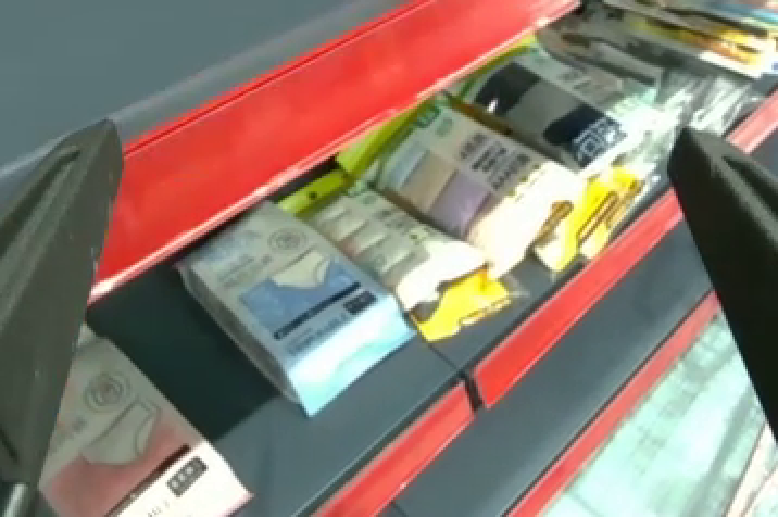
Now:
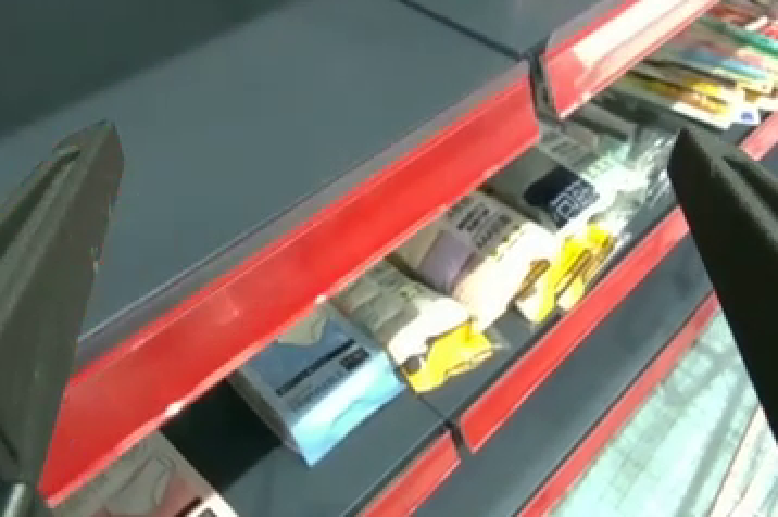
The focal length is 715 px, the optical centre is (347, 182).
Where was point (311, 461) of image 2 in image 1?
[312, 411]
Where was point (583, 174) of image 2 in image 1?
[609, 112]
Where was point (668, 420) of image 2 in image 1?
[688, 395]
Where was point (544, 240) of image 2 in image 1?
[566, 180]
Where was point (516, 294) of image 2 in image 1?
[535, 240]
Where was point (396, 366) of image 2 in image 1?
[405, 311]
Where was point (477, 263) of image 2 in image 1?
[493, 205]
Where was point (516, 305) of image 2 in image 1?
[535, 251]
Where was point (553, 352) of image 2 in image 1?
[572, 306]
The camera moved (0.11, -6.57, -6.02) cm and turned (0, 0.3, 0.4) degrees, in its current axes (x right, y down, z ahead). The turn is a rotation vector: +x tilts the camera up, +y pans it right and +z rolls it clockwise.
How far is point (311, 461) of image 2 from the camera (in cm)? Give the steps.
Match in image 1: (312, 411)
Lens distortion: small
Corrected for the turn = (312, 411) rotated by (0, -0.3, -0.4) degrees = (310, 411)
Disparity in y = 411 - 461 = -50 px
Pixels from centre = 411 - 182 = 229 px
Depth = (focal length × move down - pixels from centre × move ahead) / disparity = (715 × (-6.57) - 229 × (-6.02)) / (-50) = (-4697.55 - (-1378.58)) / (-50) = -3318.97 / (-50) = 66.4 cm
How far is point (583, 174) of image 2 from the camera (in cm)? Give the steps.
Match in image 1: (609, 112)
Lens distortion: small
Corrected for the turn = (609, 112) rotated by (0, -0.3, -0.4) degrees = (604, 110)
Disparity in y = 110 - 174 = -64 px
Pixels from centre = 110 - 182 = -72 px
Depth = (focal length × move down - pixels from centre × move ahead) / disparity = (715 × (-6.57) - (-72) × (-6.02)) / (-64) = (-4697.55 - 433.44) / (-64) = -5130.99 / (-64) = 80.2 cm
